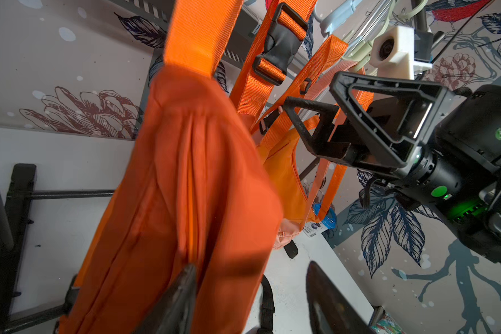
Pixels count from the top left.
Question: The strap at [202, 24] sideways from the fingers: how far? Reply in plain English.
Answer: My estimate is 3.6 cm to the left.

